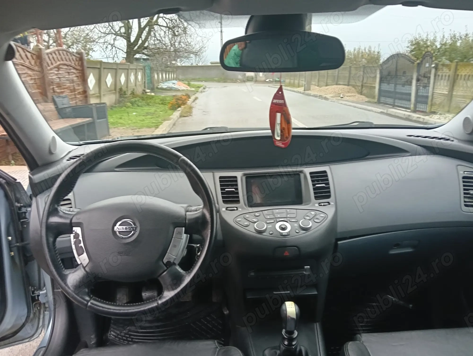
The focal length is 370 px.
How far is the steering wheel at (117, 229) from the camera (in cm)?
83.9
